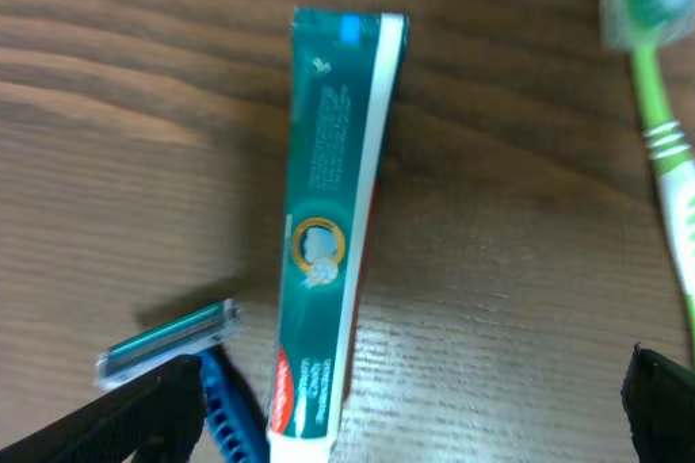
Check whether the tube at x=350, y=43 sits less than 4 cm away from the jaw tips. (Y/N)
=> N
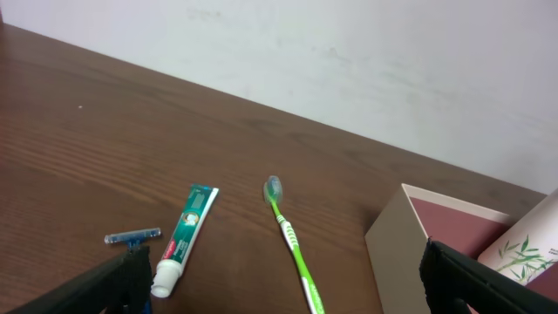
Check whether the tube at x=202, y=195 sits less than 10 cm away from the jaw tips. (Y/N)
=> N
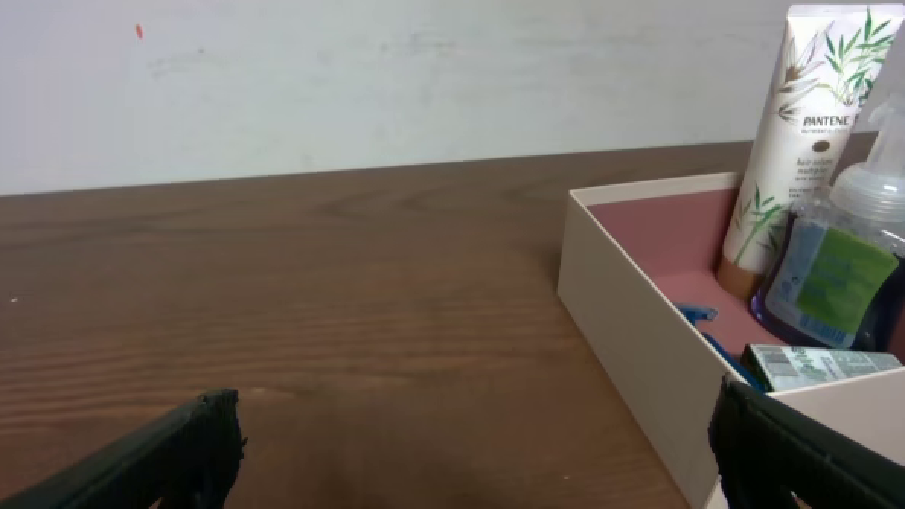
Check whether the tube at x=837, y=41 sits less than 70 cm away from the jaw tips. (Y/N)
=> Y
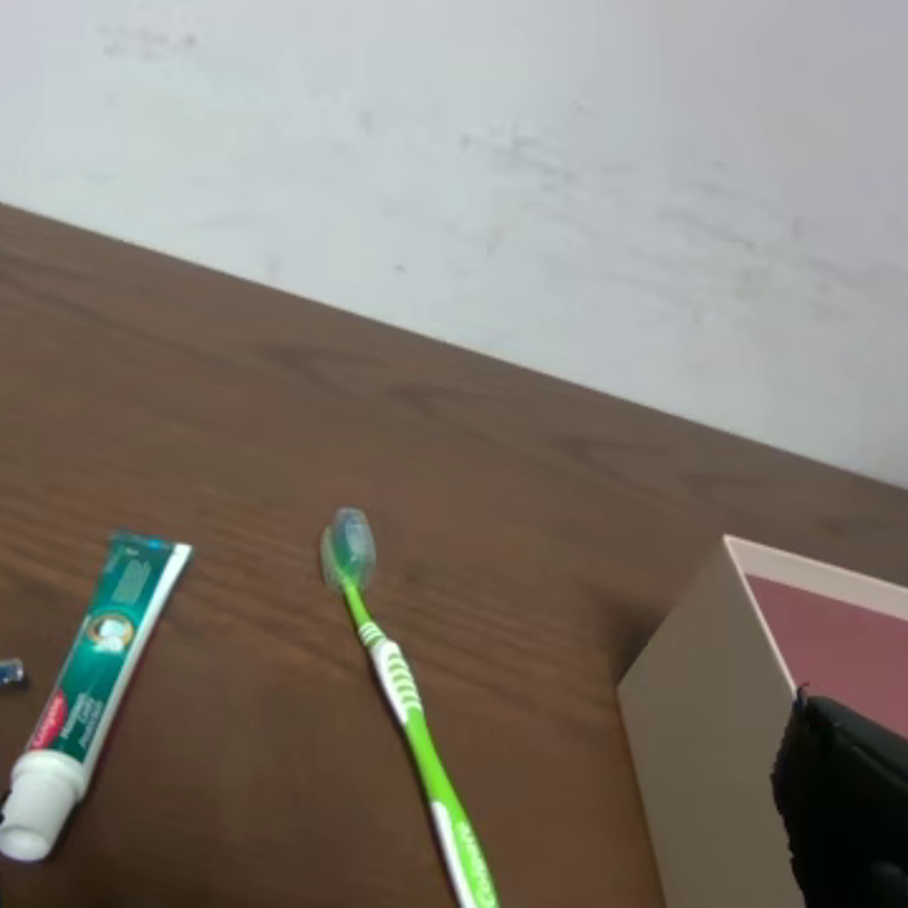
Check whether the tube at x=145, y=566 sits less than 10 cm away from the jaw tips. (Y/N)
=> N
